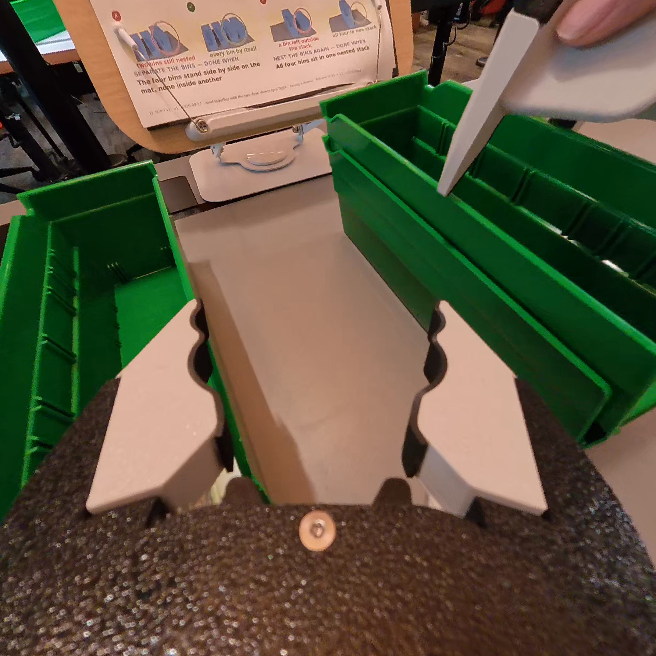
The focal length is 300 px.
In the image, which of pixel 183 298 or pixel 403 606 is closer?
pixel 403 606

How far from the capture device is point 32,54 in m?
0.464

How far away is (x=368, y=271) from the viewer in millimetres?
310

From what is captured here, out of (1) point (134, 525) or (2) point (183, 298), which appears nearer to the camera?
(1) point (134, 525)

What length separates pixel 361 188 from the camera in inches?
9.48

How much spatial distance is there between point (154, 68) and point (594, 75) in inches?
13.17

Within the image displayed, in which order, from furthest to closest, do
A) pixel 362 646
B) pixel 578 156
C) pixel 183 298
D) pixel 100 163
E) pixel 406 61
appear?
1. pixel 100 163
2. pixel 406 61
3. pixel 183 298
4. pixel 578 156
5. pixel 362 646

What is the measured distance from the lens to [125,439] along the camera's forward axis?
6.7cm

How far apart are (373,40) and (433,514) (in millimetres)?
439

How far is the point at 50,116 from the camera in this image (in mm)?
517

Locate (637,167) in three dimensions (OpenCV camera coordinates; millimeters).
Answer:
(167, -87, 165)

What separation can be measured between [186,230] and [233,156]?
0.569 ft

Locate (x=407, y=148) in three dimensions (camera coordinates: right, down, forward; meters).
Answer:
(0.080, -0.184, 0.305)

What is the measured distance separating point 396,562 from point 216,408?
5.1cm

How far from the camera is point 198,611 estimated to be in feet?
0.135

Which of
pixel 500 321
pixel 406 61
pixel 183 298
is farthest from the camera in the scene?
pixel 406 61

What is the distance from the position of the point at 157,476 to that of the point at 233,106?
350 mm

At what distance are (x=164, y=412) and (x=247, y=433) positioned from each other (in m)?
0.152

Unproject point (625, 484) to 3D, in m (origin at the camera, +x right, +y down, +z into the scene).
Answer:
(0.185, 0.097, 0.191)

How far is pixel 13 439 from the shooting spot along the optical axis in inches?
5.21

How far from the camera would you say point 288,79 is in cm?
30.5

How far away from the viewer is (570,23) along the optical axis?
0.349ft

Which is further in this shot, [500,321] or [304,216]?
[304,216]
